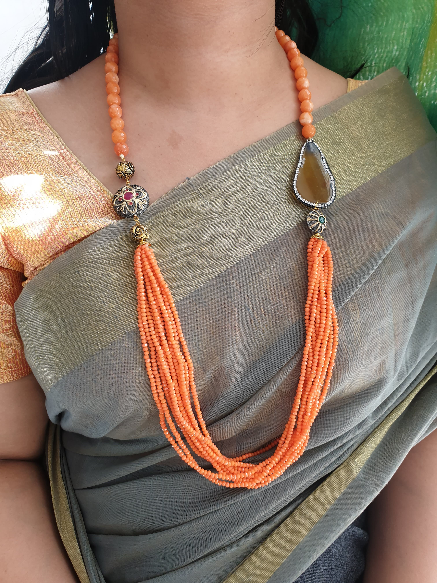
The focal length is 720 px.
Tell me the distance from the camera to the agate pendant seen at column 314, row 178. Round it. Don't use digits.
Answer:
Fifty-three centimetres.
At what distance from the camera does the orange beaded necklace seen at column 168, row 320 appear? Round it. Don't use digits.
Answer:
Forty-nine centimetres.
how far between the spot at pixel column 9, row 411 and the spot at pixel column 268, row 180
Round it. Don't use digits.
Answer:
Twenty-six centimetres.
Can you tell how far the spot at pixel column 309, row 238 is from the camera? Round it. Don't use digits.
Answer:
Fifty-two centimetres.
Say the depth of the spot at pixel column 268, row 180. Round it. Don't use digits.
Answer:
Fifty-three centimetres.
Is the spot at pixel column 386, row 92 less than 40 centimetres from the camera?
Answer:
No.
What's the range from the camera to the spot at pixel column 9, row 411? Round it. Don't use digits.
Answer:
Fifty-five centimetres.
